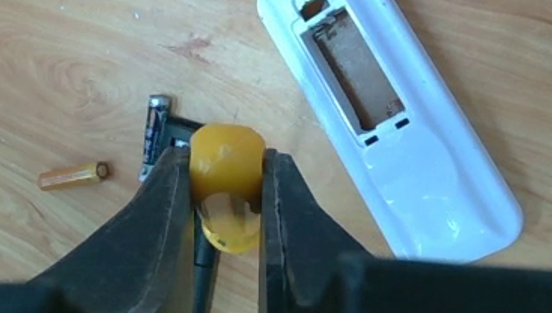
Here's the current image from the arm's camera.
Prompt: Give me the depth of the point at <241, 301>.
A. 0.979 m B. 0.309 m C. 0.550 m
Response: B

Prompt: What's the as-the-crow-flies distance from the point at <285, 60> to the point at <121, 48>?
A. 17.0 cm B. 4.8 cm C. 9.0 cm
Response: C

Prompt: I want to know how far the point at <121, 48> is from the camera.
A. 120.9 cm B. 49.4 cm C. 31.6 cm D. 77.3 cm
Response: C

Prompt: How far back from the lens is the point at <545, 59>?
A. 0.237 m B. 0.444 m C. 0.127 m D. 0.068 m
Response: A

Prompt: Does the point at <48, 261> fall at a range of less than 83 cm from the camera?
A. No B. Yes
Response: B

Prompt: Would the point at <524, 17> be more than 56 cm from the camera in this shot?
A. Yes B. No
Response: B

